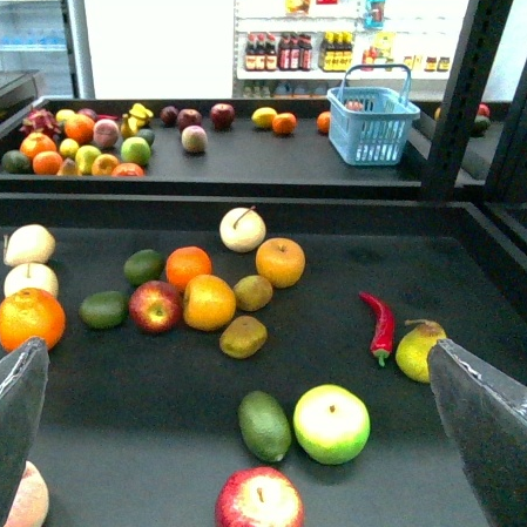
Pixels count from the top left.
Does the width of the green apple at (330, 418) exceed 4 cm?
yes
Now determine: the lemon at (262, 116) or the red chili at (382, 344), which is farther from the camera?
the lemon
